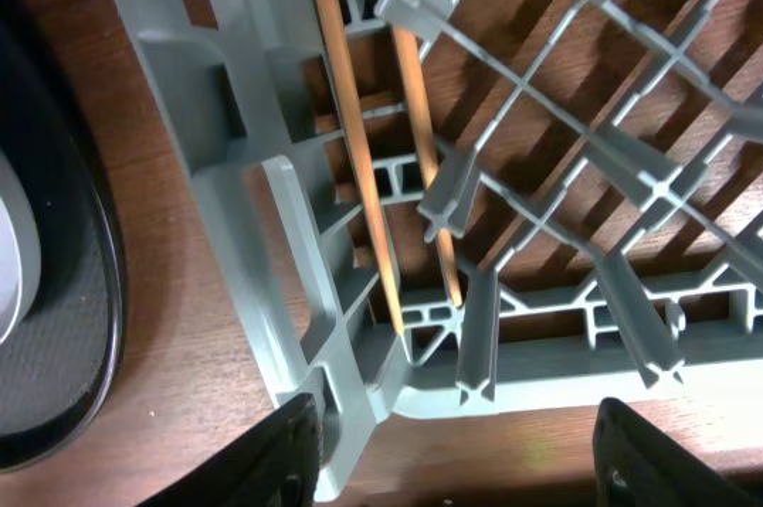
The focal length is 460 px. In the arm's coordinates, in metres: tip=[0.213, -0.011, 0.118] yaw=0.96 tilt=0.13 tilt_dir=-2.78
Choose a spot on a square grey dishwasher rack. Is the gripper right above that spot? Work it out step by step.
Square grey dishwasher rack: at (370, 374)
Where the gripper would land: (480, 230)
Gap right in the picture ≈ -0.041 m
Gap up in the picture ≈ -0.047 m
Picture right, in the arm's axes = (cos(yaw), sin(yaw)) = (cos(0.96), sin(0.96)) = (0.574, 0.819)
Picture up, in the arm's axes = (-sin(yaw), cos(yaw)) = (-0.819, 0.574)
Move = gap right * picture right + gap up * picture up = -0.041 * (0.574, 0.819) + (-0.047) * (-0.819, 0.574) = (0.015, -0.061) m
Target = tip + move = (0.213, -0.011) + (0.015, -0.061) = (0.228, -0.072) m
Length of the move = sqrt(0.015^2 + (-0.061)^2) = 0.063 m
Lined up (within 0.02 m)? 0.063 >= 0.02, so no
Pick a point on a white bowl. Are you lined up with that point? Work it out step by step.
White bowl: at (23, 271)
Where the gripper would land: (480, 230)
Gap right in the picture ≈ -0.228 m
Gap up in the picture ≈ -0.024 m
Picture right, in the arm's axes = (cos(yaw), sin(yaw)) = (cos(0.96), sin(0.96)) = (0.574, 0.819)
Picture up, in the arm's axes = (-sin(yaw), cos(yaw)) = (-0.819, 0.574)
Move = gap right * picture right + gap up * picture up = -0.228 * (0.574, 0.819) + (-0.024) * (-0.819, 0.574) = (-0.111, -0.201) m
Target = tip + move = (0.213, -0.011) + (-0.111, -0.201) = (0.102, -0.212) m
Length of the move = sqrt((-0.111)^2 + (-0.201)^2) = 0.230 m
Lined up (within 0.02 m)? 0.230 >= 0.02, so no
